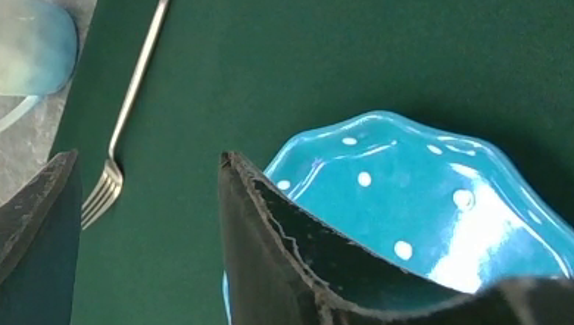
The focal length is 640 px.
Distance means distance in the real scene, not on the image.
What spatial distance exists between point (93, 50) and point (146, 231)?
0.500 feet

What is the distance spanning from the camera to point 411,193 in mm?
311

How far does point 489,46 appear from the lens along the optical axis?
29.1 centimetres

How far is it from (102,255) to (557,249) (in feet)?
1.116

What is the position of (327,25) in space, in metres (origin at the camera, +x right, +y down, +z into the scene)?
(0.021, -0.074, 0.346)

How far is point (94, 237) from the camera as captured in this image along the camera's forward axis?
501mm

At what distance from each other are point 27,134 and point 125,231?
191 millimetres

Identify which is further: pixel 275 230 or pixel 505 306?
pixel 275 230

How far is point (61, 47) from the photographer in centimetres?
51.2

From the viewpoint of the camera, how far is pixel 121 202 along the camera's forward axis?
0.480 meters

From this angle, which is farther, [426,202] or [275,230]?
[426,202]

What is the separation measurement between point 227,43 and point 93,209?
19.0cm

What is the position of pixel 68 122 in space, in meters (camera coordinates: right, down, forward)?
(-0.184, -0.032, 0.516)

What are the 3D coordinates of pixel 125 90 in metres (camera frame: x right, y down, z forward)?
(-0.122, -0.054, 0.468)

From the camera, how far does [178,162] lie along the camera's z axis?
0.433 metres

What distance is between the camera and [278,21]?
36.9cm

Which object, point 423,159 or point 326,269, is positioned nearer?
point 326,269

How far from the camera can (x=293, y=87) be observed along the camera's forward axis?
1.195ft

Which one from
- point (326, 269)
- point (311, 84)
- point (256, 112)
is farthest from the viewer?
point (256, 112)

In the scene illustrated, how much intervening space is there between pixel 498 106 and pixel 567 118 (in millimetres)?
27

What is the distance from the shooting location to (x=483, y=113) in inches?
11.61

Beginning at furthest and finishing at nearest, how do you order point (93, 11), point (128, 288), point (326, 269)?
point (93, 11) → point (128, 288) → point (326, 269)
